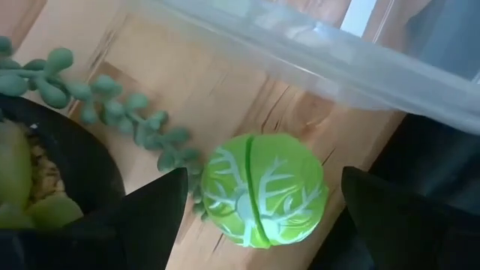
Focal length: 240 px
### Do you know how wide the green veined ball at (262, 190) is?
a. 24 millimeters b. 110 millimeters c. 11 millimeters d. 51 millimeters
d. 51 millimeters

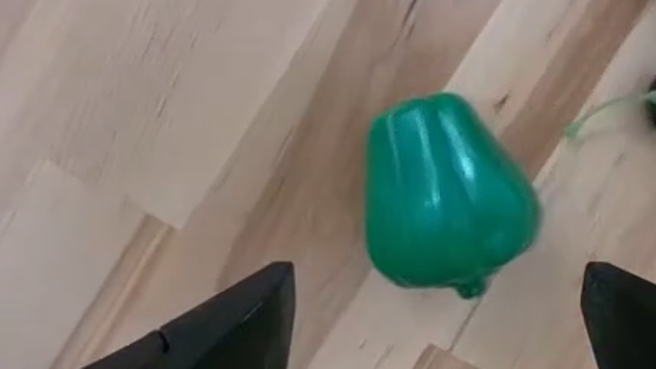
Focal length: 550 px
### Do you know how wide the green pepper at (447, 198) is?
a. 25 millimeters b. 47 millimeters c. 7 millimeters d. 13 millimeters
b. 47 millimeters

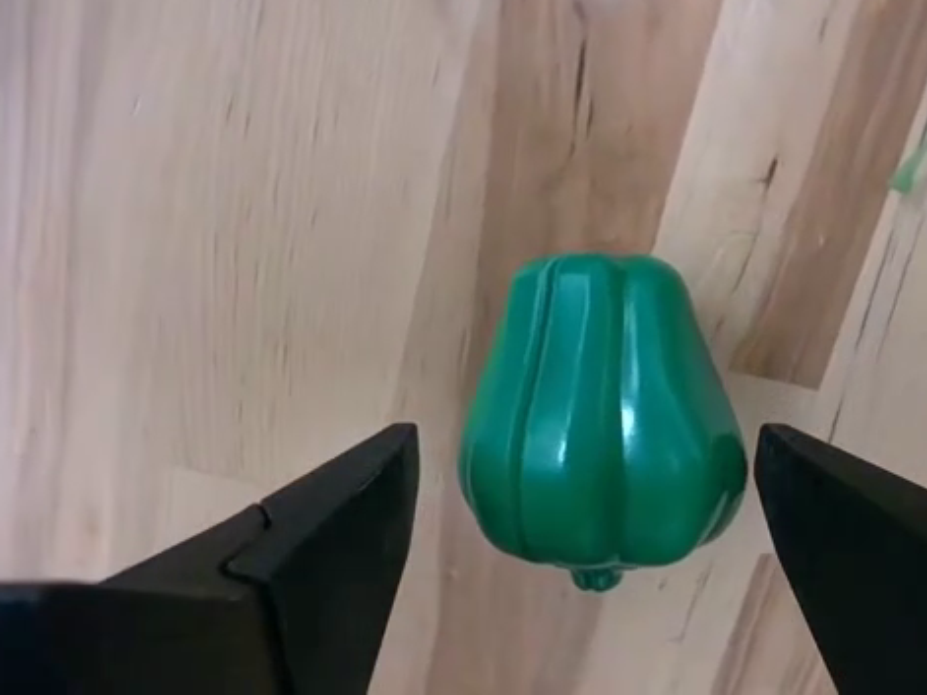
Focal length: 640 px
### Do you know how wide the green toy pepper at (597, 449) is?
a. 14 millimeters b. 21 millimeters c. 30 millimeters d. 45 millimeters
d. 45 millimeters

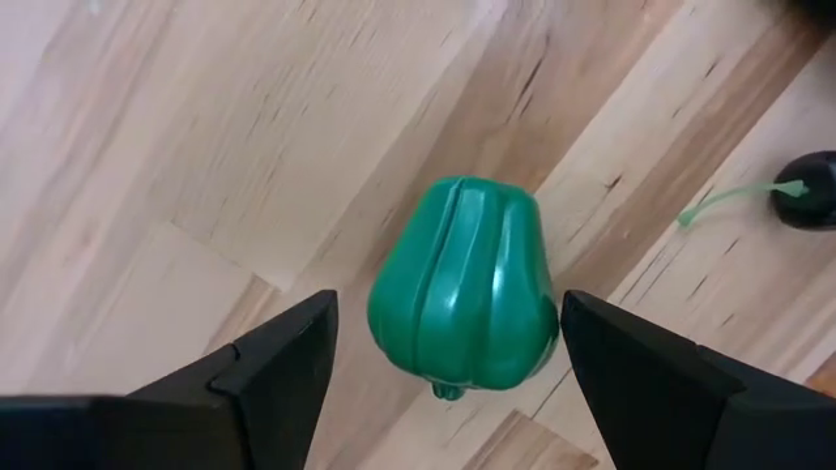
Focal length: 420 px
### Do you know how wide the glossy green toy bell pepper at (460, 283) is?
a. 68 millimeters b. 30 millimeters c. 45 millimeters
c. 45 millimeters

